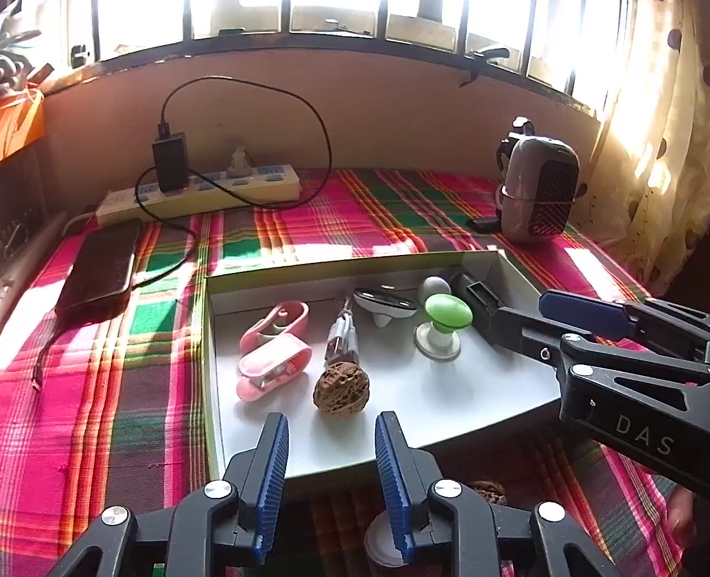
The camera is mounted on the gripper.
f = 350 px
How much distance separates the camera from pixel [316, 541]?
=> 12.9 centimetres.
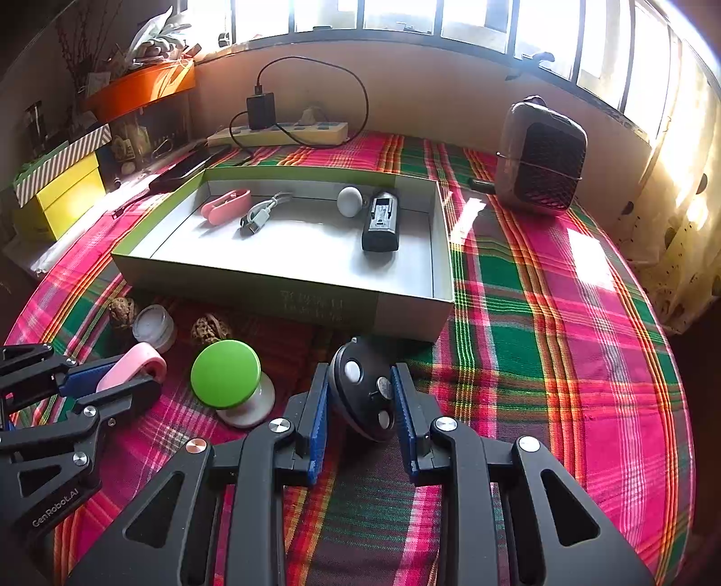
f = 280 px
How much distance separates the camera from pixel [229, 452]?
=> 6.8 centimetres.
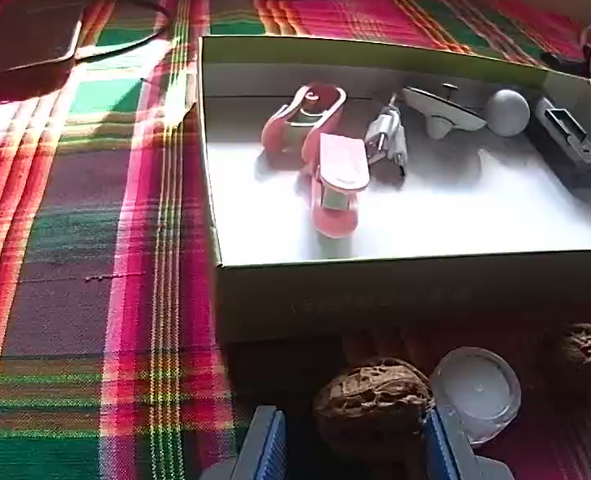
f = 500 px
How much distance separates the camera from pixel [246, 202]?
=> 19.4 centimetres.
